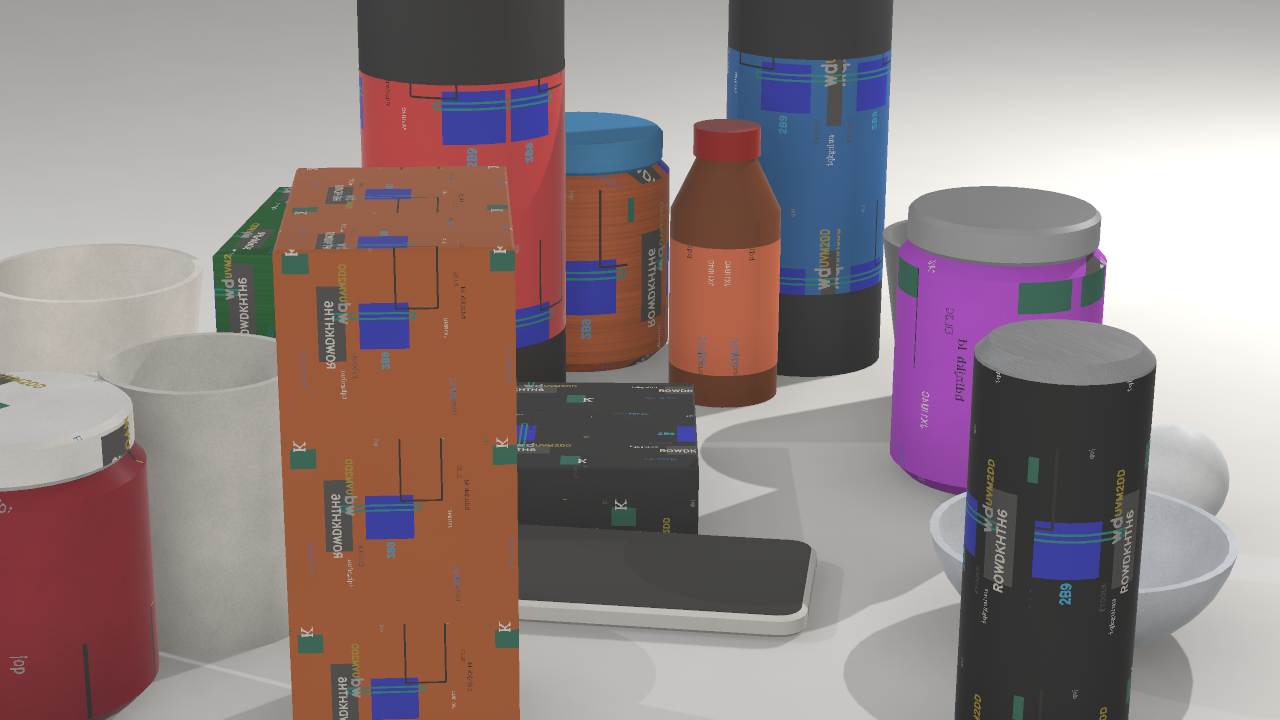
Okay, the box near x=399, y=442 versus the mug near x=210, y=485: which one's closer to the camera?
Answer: The box
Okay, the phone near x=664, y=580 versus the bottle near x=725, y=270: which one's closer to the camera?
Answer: The phone
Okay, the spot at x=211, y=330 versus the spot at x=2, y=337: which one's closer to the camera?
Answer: The spot at x=2, y=337
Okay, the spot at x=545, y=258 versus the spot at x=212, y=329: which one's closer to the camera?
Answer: The spot at x=545, y=258
